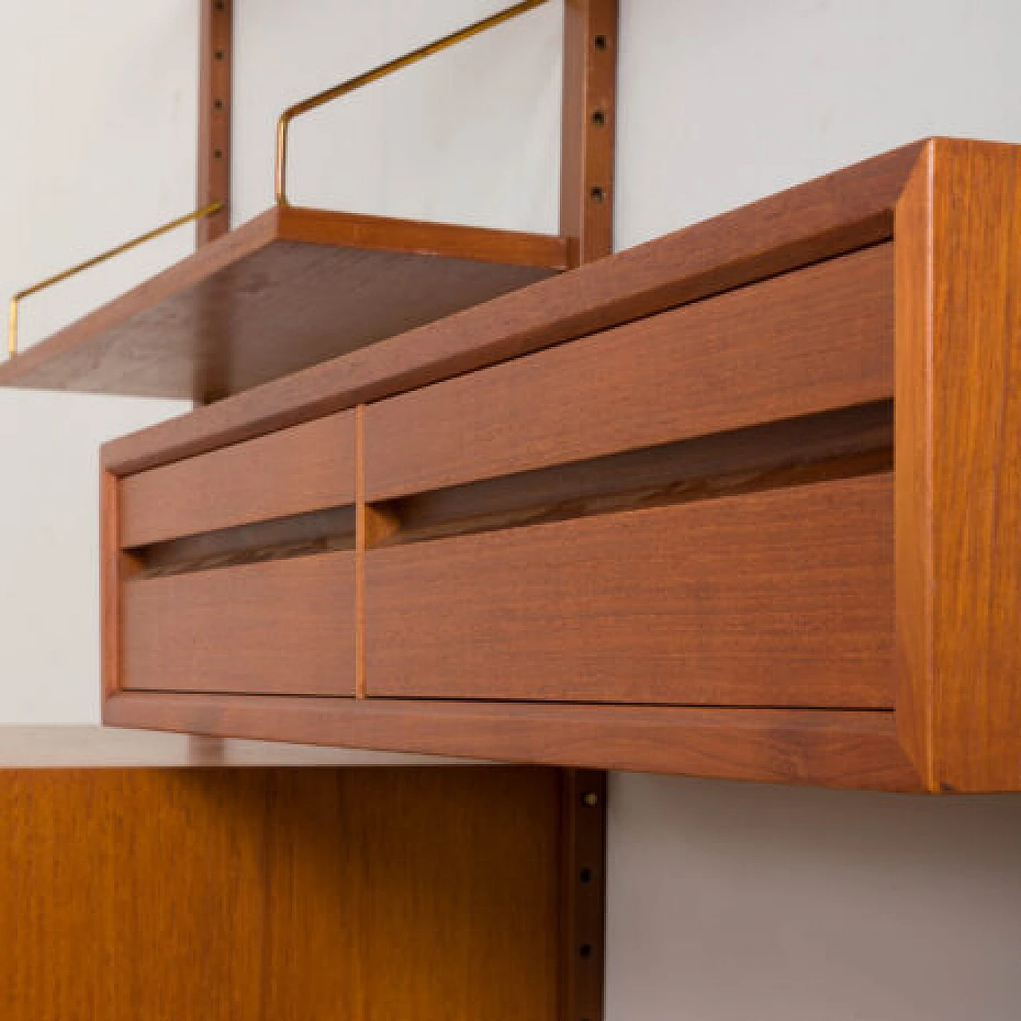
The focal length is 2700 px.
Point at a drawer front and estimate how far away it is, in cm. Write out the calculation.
Location: (651, 605)
Edges: (368, 625), (892, 588)
Span in the image = √((892 − 368)² + (625 − 588)²) = 525 px
Physical span ≈ 24.0 cm
Distance from the camera = focal length × physical span ÷ span in the image = 2700 × 24.0 ÷ 525 = 123.4 cm
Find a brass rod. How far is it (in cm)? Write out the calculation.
Location: (97, 262)
Edges: (9, 317), (222, 203)
Span in the image = √((222 − 9)² + (317 − 203)²) = 242 px
Physical span ≈ 20.1 cm
Distance from the camera = focal length × physical span ÷ span in the image = 2700 × 20.1 ÷ 242 = 224.3 cm
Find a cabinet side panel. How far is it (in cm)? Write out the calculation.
Location: (915, 466)
Edges: (925, 149), (925, 782)
Span in the image = 782 − 149 = 633 px
Physical span ≈ 25.3 cm
Distance from the camera = focal length × physical span ÷ span in the image = 2700 × 25.3 ÷ 633 = 107.9 cm
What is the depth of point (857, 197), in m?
1.11
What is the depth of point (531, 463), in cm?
134.1
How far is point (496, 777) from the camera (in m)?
1.93
